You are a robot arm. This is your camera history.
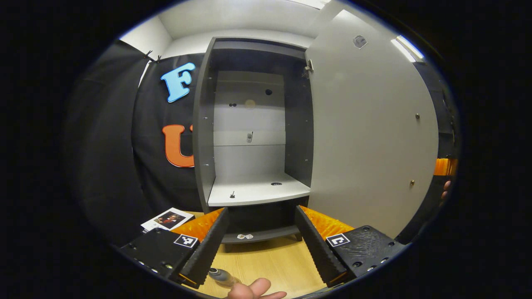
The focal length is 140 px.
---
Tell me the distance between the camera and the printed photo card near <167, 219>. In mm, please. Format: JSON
{"estimate_mm": 414}
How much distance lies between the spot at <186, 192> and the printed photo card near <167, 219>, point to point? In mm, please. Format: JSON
{"estimate_mm": 294}
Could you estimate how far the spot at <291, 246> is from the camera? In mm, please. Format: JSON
{"estimate_mm": 444}
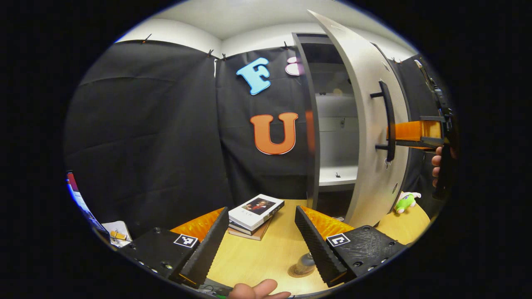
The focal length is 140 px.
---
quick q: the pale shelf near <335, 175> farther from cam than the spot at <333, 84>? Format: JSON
{"estimate": false}
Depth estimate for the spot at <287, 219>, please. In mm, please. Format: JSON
{"estimate_mm": 604}
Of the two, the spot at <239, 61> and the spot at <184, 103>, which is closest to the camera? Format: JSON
{"estimate": "spot at <184, 103>"}
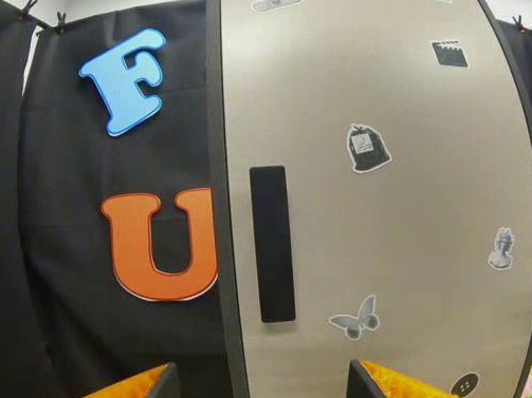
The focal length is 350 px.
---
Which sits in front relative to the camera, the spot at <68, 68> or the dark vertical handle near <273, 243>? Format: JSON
{"estimate": "dark vertical handle near <273, 243>"}
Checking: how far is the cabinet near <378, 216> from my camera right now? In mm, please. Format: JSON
{"estimate_mm": 294}
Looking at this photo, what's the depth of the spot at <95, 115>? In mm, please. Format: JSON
{"estimate_mm": 784}
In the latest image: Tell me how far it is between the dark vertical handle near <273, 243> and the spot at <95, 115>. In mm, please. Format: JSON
{"estimate_mm": 735}
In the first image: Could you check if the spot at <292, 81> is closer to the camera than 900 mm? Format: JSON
{"estimate": true}
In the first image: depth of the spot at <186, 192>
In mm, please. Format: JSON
{"estimate_mm": 697}
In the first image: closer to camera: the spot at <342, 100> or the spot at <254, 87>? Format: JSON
{"estimate": "spot at <342, 100>"}
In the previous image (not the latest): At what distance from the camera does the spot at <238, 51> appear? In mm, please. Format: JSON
{"estimate_mm": 789}
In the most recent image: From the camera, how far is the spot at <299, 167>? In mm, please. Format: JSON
{"estimate_mm": 295}
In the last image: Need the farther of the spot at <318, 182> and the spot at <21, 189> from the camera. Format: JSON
{"estimate": "spot at <21, 189>"}
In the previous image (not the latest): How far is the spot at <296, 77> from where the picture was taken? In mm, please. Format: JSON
{"estimate_mm": 739}
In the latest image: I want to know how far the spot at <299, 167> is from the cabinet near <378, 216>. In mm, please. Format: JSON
{"estimate_mm": 88}
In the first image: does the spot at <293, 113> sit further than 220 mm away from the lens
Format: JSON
{"estimate": true}
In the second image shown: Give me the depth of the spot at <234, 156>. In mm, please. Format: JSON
{"estimate_mm": 911}
